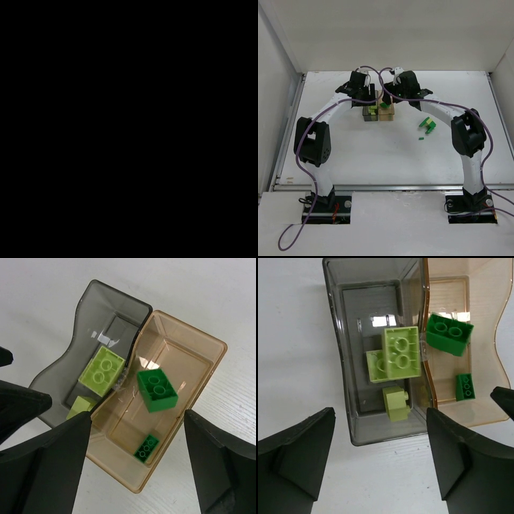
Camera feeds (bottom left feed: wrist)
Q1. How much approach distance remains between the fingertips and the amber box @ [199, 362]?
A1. Roughly 4.1 inches

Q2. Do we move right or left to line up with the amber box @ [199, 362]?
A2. Right

